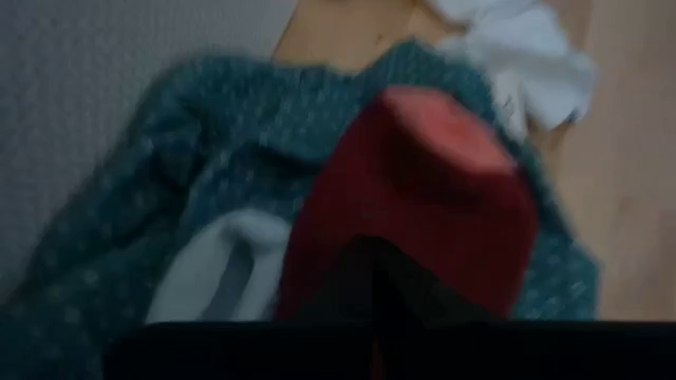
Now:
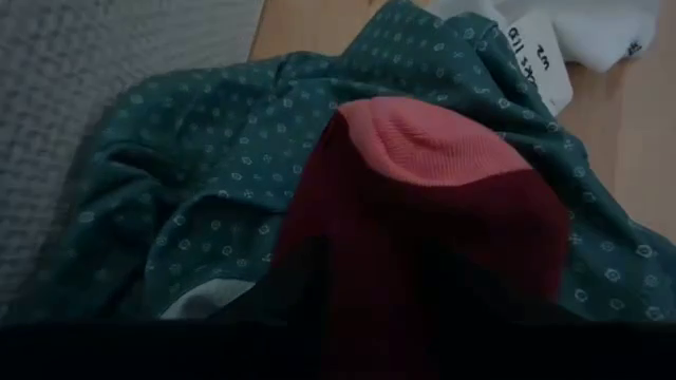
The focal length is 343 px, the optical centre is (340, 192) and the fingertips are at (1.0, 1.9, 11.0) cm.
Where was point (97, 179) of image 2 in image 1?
[162, 118]
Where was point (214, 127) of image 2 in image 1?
[248, 102]
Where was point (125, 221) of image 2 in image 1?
[170, 157]
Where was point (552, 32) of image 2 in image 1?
[519, 90]
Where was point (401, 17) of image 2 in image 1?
[415, 55]
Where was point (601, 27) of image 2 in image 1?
[553, 95]
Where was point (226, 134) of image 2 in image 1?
[255, 109]
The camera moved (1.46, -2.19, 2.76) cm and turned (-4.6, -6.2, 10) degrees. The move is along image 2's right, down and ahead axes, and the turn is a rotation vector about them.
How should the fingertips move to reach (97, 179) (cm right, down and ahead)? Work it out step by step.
Same point in image 1: (162, 118)
Lens distortion: small
With the camera's turn undone = (162, 118) rotated by (4.6, 6.2, -10) degrees = (192, 121)
Disparity in x = 192 - 97 = 95 px
Pixels from centre = 192 - 340 = -148 px
Depth = (focal length * move right - pixels from centre * move ahead) / disparity = (343 * 1.46 - (-148) * 2.76) / 95 = (500.78 - (-408.48)) / 95 = 909.26 / 95 = 9.6 cm
Right of the camera = (x - centre x) * depth / focal length = (97 - 340) * 9.6 / 343 = -6.8 cm
Down from the camera = (y - centre y) * depth / focal length = (179 - 192) * 9.6 / 343 = -0.4 cm
From the fingertips = (right, down, depth) - fingertips = (-6.8, -0.4, 9.6) - (1.0, 1.9, 11.0) = (-7.8, -2.3, -1.4) cm
Would closing now pinch that exact spot? no
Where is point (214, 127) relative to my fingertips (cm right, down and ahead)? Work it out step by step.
Same point in image 1: (248, 102)
Lens distortion: small
With the camera's turn undone = (248, 102) rotated by (4.6, 6.2, -10) degrees = (269, 89)
Disparity in x = 269 - 214 = 55 px
Pixels from centre = 269 - 340 = -71 px
Depth = (focal length * move right - pixels from centre * move ahead) / disparity = (343 * 1.46 - (-71) * 2.76) / 55 = (500.78 - (-195.96)) / 55 = 696.74 / 55 = 12.7 cm
Right of the camera = (x - centre x) * depth / focal length = (214 - 340) * 12.7 / 343 = -4.7 cm
Down from the camera = (y - centre y) * depth / focal length = (127 - 192) * 12.7 / 343 = -2.4 cm
From the fingertips = (right, down, depth) - fingertips = (-4.7, -2.4, 12.7) - (1.0, 1.9, 11.0) = (-5.7, -4.3, 1.7) cm
Would closing now pinch that exact spot? no
